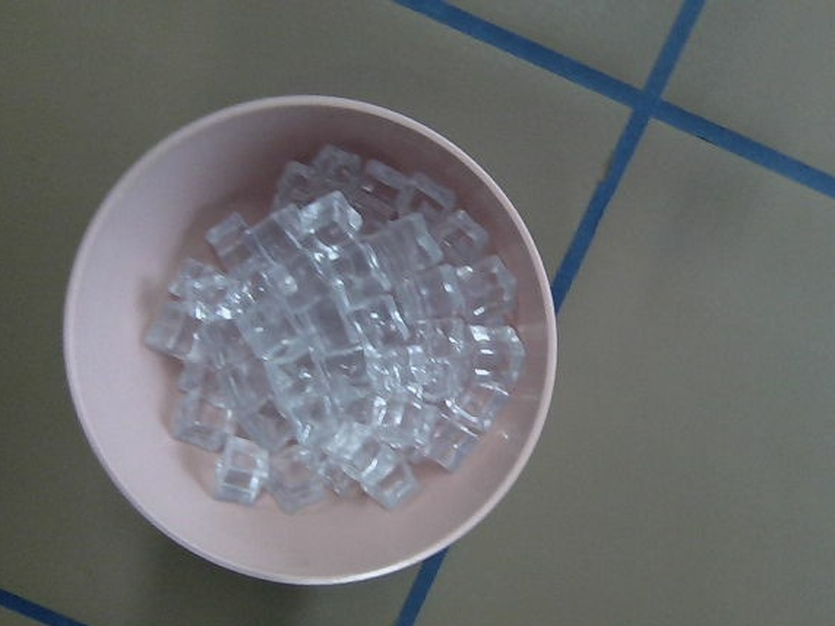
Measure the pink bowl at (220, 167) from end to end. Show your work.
Actual size ~ 20.2 cm
Opposite edges: (65, 340), (554, 340)
Size in the image = 554 - 65 = 489 px
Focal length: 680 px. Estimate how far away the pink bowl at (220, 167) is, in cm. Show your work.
Depth = focal length * actual size / size in the image = 680 * 20.2 / 489 = 28.1 cm
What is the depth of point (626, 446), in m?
0.378
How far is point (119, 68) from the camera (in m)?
0.356
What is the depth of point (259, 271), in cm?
31.7
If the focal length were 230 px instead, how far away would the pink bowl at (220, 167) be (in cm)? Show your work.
Depth = focal length * actual size / size in the image = 230 * 20.2 / 489 = 9.5 cm
